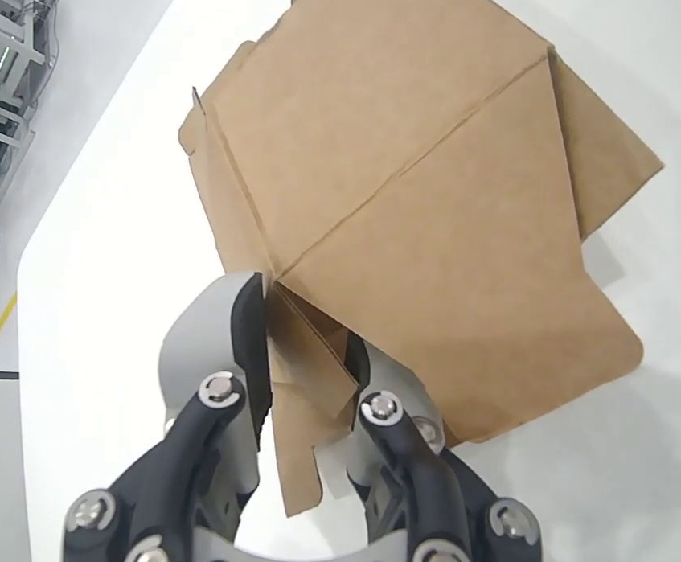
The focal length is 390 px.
Guess how far the carton seen at (408, 189) is from the lens.
Answer:
Estimated at 3.7 inches.
How far is point (480, 106) from where the picture was taken?
Answer:
Point (480, 106) sits about 3.7 inches away.
What's the z-distance of point (330, 297) from the camera?
Answer:
About 4.0 inches.
